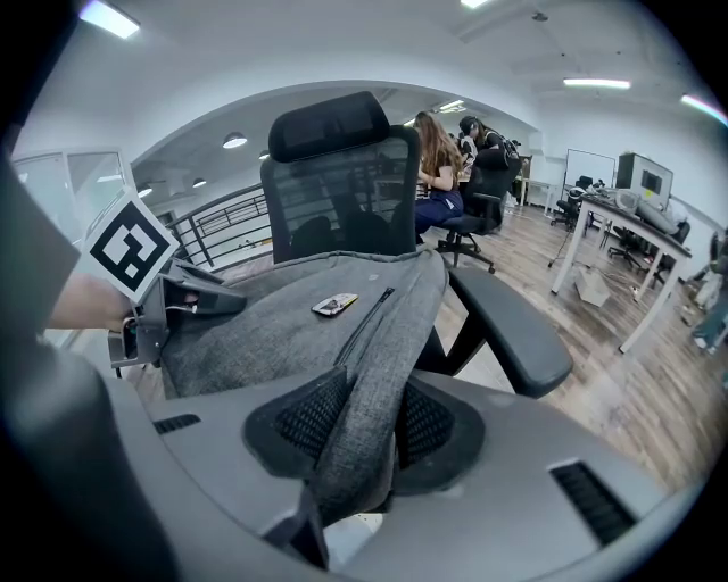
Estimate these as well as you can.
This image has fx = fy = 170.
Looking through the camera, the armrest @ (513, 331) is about fifteen centimetres away.
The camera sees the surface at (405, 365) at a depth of ten centimetres.
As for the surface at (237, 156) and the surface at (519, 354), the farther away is the surface at (237, 156).
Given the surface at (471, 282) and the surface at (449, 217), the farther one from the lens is the surface at (449, 217).
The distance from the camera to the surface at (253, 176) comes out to three hundred eighty centimetres.
